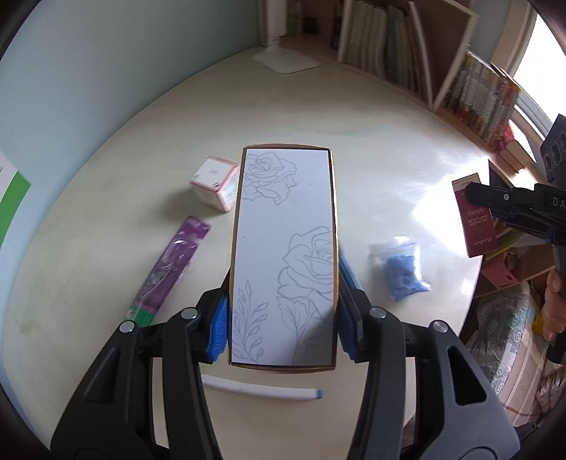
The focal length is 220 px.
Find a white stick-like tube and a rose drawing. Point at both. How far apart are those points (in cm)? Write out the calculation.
White stick-like tube: pixel (215, 382), depth ≈ 19.3 cm
Rose drawing: pixel (268, 174), depth ≈ 10.6 cm
Offset across the image ≈ 22.1 cm
Depth offset = 19.3 − 10.6 = 8.7 cm
Distance = √(offset across the image² + depth offset²) = √(22.1² + 8.7²) = 23.8 cm
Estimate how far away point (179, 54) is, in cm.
35.7
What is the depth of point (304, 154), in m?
0.109
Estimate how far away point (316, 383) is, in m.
0.193
